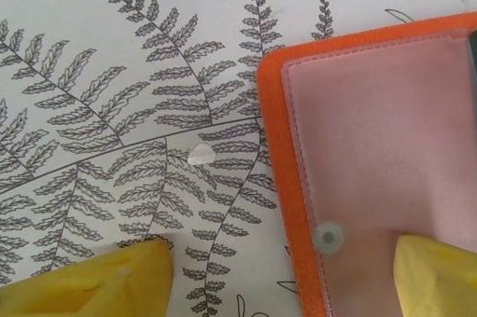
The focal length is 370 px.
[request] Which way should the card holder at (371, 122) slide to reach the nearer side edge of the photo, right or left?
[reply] right
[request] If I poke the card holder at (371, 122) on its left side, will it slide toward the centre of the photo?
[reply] no
